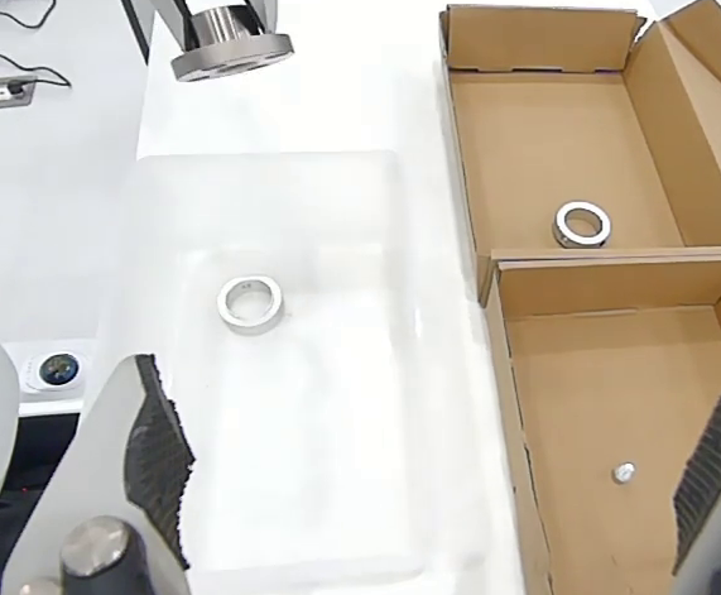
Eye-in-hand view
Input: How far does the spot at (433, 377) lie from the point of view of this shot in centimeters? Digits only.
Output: 47.1
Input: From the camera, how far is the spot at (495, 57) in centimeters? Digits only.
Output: 64.8
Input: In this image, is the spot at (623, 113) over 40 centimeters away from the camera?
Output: yes
